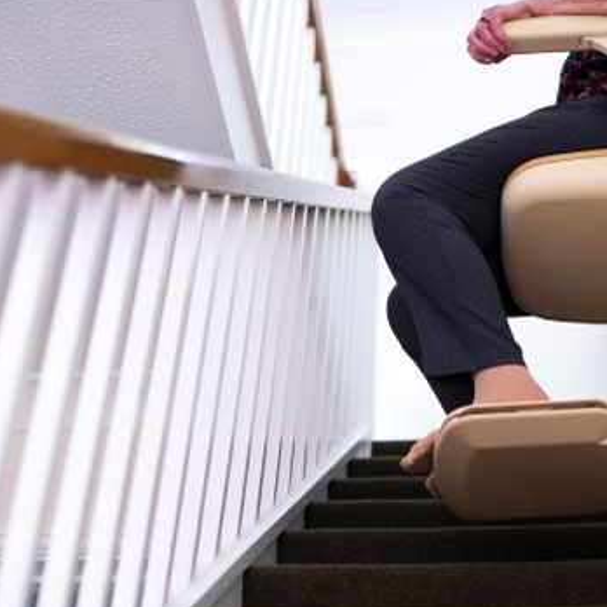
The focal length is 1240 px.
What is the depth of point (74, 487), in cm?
173.6
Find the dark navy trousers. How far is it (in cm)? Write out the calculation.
Position in the image: (466, 236)
Edges: (403, 347), (578, 100)
Size in the image = sqrt((578 - 403)^2 + (347 - 100)^2) = 303 px
True size: about 54.3 cm
Depth = focal length * true size / size in the image = 1240 * 54.3 / 303 = 222.2 cm
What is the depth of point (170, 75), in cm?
280.5
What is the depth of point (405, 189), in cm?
225.1
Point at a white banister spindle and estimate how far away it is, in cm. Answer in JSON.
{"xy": [124, 422], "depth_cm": 187.0}
